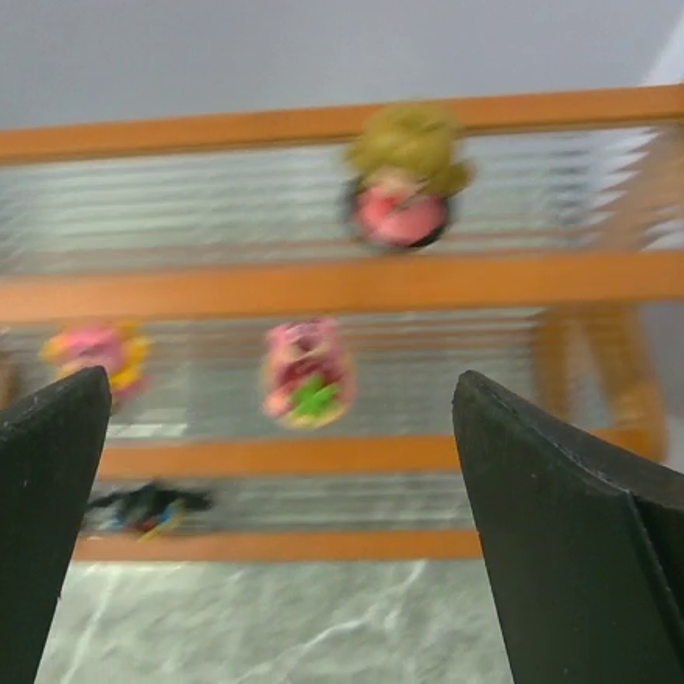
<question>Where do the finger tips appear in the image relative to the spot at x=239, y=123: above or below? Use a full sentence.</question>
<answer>In the image, the finger tips are below the spot at x=239, y=123.</answer>
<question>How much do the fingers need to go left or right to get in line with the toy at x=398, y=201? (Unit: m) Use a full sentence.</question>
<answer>The off-center distance of the toy at x=398, y=201 from the gripper centerline is 0.043 meters right.</answer>
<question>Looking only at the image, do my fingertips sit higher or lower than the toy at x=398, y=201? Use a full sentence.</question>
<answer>The fingertips are lower in the image.</answer>
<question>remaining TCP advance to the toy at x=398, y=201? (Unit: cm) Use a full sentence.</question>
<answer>The forward offset of the toy at x=398, y=201 from the gripper's fingertips along the gripper's pointing direction is 9.8 centimeters.</answer>
